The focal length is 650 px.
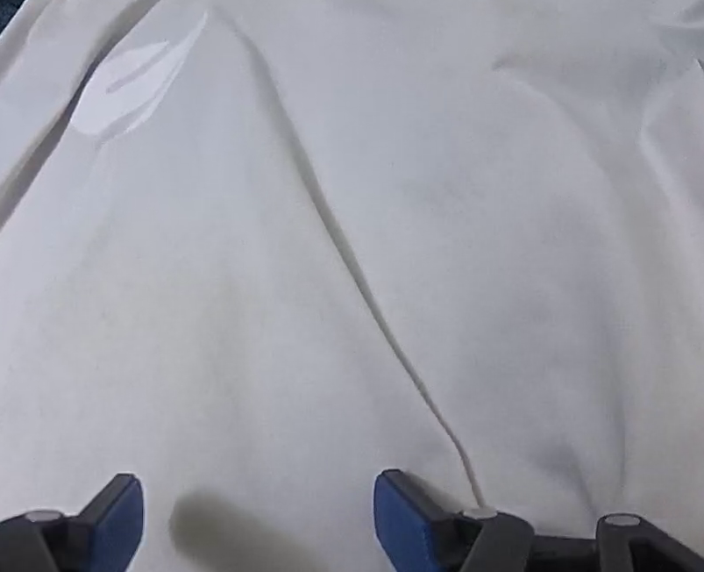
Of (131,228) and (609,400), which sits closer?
(609,400)

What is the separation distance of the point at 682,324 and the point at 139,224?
20.0 centimetres

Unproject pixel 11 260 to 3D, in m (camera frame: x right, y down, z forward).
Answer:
(-0.159, -0.014, 0.277)

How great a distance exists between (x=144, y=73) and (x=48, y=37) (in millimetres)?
102

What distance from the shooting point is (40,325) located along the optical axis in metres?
0.245

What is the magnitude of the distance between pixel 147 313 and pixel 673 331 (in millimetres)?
172

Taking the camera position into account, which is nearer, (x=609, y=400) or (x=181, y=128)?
(x=609, y=400)

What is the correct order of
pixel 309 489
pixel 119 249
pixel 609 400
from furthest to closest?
pixel 119 249
pixel 309 489
pixel 609 400

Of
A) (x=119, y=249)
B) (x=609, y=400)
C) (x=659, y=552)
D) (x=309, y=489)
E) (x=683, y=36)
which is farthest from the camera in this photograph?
(x=119, y=249)

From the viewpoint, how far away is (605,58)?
20.4 cm

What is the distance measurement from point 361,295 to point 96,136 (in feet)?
0.595

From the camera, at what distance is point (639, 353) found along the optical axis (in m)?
0.144

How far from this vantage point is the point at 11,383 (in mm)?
236

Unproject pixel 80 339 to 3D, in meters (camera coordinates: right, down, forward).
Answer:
(-0.103, 0.020, 0.232)

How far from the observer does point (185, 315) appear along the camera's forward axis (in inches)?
8.60

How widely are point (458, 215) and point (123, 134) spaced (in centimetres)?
17.6

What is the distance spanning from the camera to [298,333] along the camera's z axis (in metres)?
0.192

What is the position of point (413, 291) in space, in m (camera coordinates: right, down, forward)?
(0.017, 0.001, 0.178)

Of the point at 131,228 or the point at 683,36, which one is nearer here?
the point at 683,36

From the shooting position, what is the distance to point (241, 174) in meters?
0.239

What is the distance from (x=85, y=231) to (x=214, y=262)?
7.7 centimetres

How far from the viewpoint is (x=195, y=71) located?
282mm

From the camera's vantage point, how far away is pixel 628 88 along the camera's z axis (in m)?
0.195
